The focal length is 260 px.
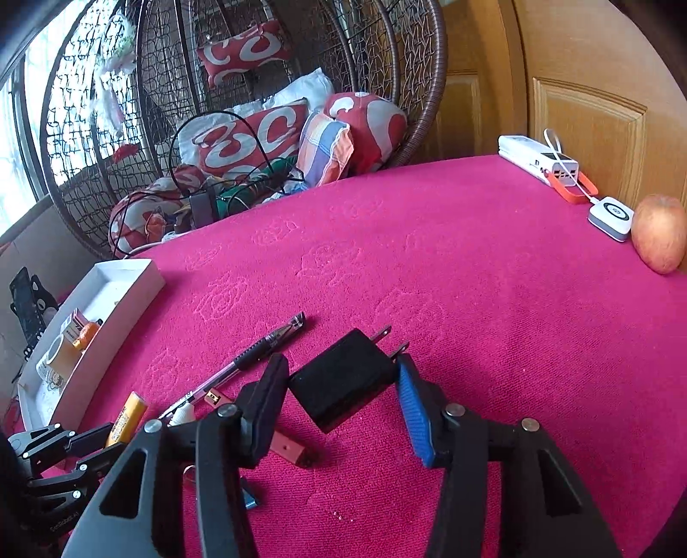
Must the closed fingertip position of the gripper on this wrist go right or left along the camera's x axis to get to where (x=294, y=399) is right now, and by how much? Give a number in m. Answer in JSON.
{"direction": "left", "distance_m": 0.030}

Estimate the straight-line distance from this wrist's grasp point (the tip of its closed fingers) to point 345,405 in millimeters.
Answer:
30

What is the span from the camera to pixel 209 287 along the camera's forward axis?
265 mm

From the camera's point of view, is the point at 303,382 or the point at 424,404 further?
the point at 303,382

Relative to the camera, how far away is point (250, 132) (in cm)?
66.8

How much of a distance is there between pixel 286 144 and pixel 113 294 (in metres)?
0.600

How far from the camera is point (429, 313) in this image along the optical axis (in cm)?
17.8

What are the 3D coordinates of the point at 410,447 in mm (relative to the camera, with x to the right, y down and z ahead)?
(36, 82, 118)

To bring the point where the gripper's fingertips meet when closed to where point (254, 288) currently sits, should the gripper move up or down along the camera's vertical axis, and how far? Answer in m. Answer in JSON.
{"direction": "up", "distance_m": 0.038}

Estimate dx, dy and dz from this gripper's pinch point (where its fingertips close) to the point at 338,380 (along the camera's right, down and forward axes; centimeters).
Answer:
(-0.2, 0.2, -2.2)

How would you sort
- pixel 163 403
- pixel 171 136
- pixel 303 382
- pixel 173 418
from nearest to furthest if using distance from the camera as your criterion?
1. pixel 303 382
2. pixel 173 418
3. pixel 163 403
4. pixel 171 136

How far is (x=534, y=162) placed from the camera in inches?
10.99

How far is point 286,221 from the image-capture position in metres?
0.329

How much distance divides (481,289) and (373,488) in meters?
0.153

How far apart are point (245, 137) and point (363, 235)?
65.0 centimetres

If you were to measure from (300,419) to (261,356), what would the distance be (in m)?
0.057

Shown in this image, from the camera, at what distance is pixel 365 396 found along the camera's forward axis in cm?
10.4

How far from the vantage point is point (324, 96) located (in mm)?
657

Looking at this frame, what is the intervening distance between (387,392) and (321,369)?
0.176 ft

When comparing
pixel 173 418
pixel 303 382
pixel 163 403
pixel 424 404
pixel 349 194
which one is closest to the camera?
pixel 424 404

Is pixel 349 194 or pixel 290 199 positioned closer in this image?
pixel 349 194

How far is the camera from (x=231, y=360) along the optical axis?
187 millimetres

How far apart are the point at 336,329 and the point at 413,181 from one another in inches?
9.96

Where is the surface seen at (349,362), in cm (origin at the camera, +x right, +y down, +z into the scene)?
(0.4, 3.2, 11.2)

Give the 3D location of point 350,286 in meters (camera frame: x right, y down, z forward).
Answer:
(0.008, -0.003, 0.215)

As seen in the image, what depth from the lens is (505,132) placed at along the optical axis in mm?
373
